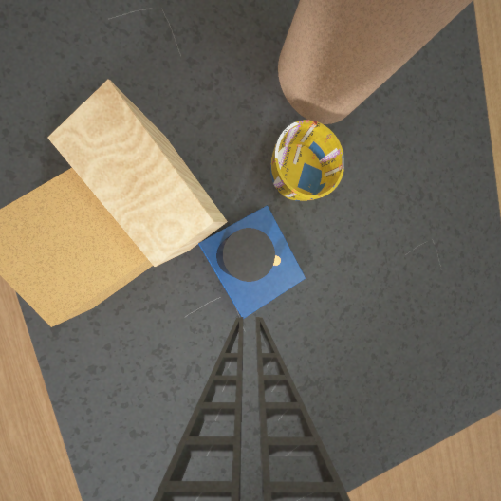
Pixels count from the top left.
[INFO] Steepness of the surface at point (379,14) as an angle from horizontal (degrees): 89
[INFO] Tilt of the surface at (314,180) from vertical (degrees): 89
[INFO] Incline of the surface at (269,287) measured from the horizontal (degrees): 0
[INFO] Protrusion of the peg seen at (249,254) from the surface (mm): 51
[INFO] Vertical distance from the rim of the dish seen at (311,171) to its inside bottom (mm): 26
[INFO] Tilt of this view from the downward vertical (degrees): 14
